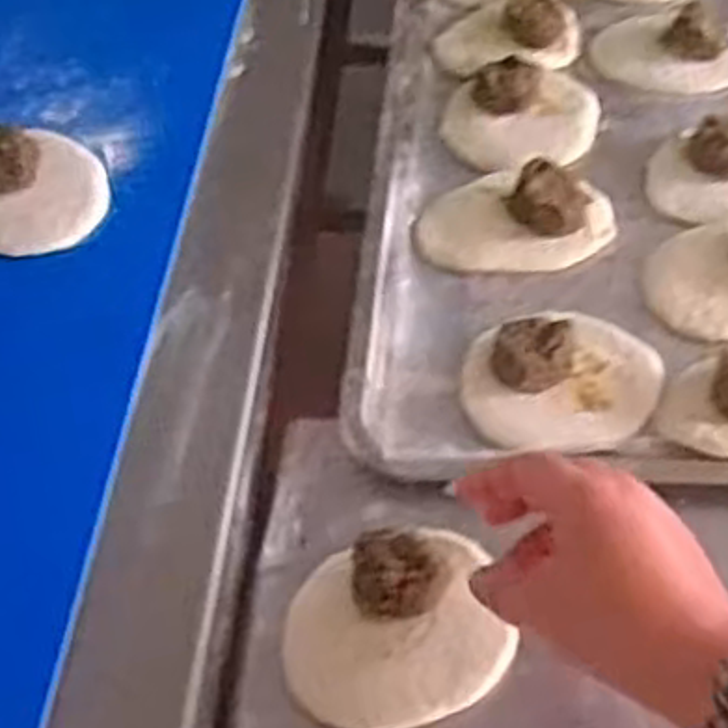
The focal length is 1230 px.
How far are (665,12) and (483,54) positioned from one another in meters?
0.13

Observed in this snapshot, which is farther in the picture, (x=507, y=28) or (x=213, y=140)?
(x=507, y=28)

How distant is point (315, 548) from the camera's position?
60.6 centimetres

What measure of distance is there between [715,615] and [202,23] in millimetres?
567

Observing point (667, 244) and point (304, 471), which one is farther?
point (667, 244)

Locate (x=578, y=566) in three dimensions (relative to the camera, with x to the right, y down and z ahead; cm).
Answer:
(7.8, 7.3, 45.1)

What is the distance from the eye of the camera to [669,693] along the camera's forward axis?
427 mm

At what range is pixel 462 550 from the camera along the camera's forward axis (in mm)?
572

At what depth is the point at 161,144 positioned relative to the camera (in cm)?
74.0

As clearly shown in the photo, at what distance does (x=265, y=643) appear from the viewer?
0.57 meters

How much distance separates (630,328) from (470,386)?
0.10m

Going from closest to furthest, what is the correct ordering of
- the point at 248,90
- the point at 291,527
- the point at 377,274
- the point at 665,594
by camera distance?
the point at 665,594 → the point at 291,527 → the point at 377,274 → the point at 248,90

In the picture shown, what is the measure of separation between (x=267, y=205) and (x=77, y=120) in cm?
13.8

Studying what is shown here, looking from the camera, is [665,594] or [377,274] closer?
[665,594]

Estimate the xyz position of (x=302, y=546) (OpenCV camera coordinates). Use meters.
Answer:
(-0.028, 0.085, 0.606)

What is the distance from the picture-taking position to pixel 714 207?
0.71 metres

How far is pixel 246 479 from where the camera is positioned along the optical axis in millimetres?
595

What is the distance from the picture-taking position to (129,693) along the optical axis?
48.5cm

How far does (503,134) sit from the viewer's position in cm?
76.8

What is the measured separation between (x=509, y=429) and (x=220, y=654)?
0.589 feet

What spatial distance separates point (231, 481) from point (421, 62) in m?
0.35

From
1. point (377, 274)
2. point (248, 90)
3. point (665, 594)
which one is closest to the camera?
point (665, 594)

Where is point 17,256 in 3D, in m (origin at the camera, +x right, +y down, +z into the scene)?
(-0.182, -0.058, 0.679)
